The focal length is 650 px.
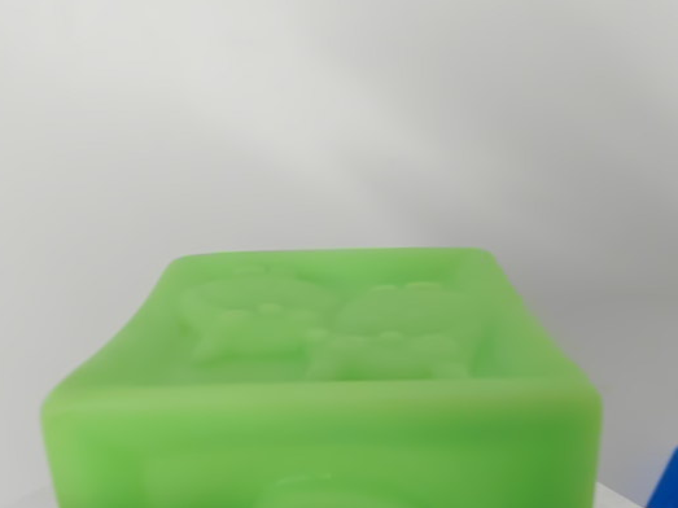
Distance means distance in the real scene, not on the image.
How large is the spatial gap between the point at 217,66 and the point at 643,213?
17.2 centimetres

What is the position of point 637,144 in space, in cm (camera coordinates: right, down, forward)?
(11.3, -4.2, 25.0)

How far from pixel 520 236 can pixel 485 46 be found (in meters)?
0.074

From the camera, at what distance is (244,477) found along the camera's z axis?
7.2cm

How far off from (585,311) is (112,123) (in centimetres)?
20.0

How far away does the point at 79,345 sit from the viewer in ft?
0.893

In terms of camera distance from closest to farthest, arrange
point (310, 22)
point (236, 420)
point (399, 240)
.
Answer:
point (236, 420) → point (310, 22) → point (399, 240)

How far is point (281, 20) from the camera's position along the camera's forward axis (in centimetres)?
23.9

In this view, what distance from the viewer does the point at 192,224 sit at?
259 mm

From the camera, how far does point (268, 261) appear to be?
4.13 inches

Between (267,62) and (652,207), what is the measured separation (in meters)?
0.158

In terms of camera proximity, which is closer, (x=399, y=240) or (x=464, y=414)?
(x=464, y=414)

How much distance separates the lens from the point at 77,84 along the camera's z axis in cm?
24.6

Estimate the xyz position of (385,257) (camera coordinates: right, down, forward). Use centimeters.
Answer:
(0.8, 0.1, 10.7)

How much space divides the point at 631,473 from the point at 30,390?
0.261 metres

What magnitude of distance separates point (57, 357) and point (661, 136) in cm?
25.5

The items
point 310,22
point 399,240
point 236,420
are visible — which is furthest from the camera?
point 399,240

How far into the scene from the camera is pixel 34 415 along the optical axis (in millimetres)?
280

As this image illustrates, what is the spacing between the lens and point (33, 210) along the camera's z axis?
25.8cm

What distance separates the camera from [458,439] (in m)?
0.070

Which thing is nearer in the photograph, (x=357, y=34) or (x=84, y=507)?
(x=84, y=507)

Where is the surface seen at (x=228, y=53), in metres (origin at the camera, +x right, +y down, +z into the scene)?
(-0.040, -0.073, 0.243)

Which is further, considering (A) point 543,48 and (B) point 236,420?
(A) point 543,48
